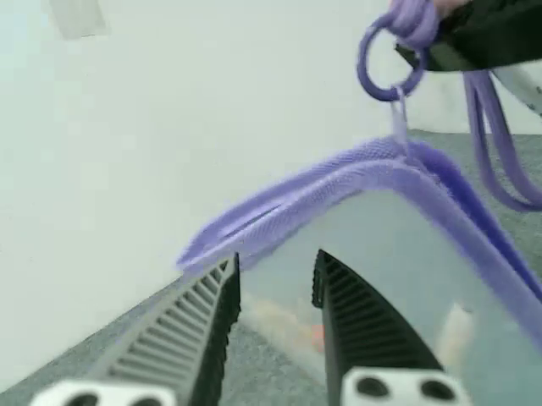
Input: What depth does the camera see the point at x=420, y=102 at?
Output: It's about 749 mm away.
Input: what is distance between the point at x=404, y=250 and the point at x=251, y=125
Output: About 298 mm, straight-line.
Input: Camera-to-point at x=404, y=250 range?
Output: Approximately 451 mm.
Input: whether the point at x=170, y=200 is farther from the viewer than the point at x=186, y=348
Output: yes
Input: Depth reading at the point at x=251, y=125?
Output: I'd say 600 mm.
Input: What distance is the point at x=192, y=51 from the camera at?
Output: Maybe 529 mm.
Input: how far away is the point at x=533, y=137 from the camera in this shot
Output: The point at x=533, y=137 sits about 610 mm away.
